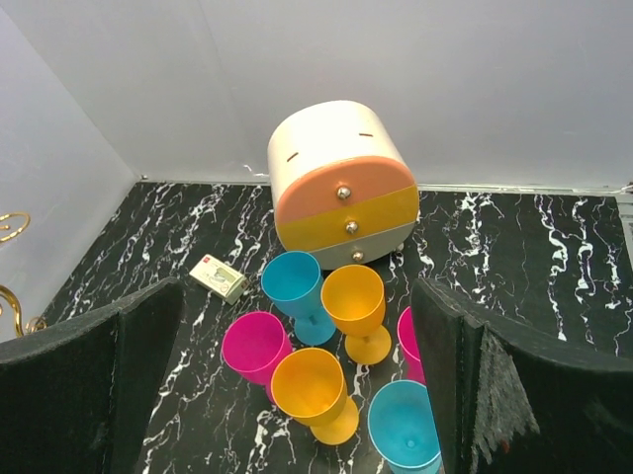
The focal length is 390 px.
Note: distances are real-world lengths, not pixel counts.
Give an estimate of the distance between point (458, 338) and point (298, 25).
About 667 mm.

Tell me how far into the scene point (298, 25) sits, measured from the camera.
About 644 mm.

Depth reading at point (91, 79)?
About 846 mm.

Point (588, 30) from point (131, 190), distance?
About 1024 mm.

